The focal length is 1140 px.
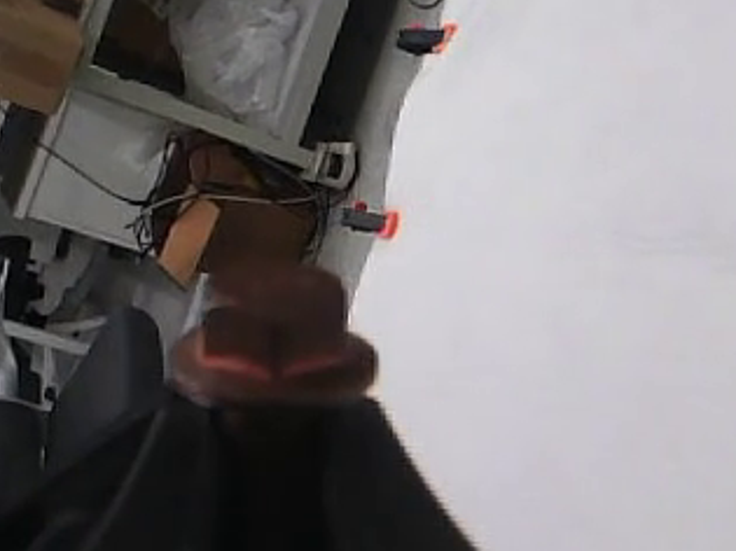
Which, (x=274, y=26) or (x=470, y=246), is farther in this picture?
(x=274, y=26)

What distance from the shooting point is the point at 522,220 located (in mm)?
613

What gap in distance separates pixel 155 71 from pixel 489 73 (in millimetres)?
2325

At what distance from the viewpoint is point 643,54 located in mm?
562

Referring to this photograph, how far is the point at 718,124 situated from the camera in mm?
505

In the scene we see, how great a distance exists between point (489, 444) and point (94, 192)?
8.194 feet

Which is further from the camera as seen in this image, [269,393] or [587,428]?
[587,428]

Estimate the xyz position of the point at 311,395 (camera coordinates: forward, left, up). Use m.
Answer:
(0.098, 0.005, -0.010)

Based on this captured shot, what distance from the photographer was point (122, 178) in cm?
290.8

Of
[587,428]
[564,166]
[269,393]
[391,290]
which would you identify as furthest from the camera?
[391,290]

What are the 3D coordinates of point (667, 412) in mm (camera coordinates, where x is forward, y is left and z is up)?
(488, -119, -53)

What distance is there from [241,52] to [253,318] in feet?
8.456

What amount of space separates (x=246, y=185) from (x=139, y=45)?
0.545 meters

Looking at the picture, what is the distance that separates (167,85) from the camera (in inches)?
113.02

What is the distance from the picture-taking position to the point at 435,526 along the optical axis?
0.088 m

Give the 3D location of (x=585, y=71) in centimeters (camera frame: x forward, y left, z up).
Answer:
(59.8, -11.2, 10.6)

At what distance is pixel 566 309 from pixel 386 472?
47.9 cm

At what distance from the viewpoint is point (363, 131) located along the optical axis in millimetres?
2625

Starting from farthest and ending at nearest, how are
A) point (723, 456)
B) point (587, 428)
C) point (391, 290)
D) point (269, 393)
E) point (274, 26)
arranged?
point (274, 26)
point (391, 290)
point (587, 428)
point (723, 456)
point (269, 393)

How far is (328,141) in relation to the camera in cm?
276.2

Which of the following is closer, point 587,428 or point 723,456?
point 723,456

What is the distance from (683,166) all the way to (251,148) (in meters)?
2.131

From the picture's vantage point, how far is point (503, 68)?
2.197ft
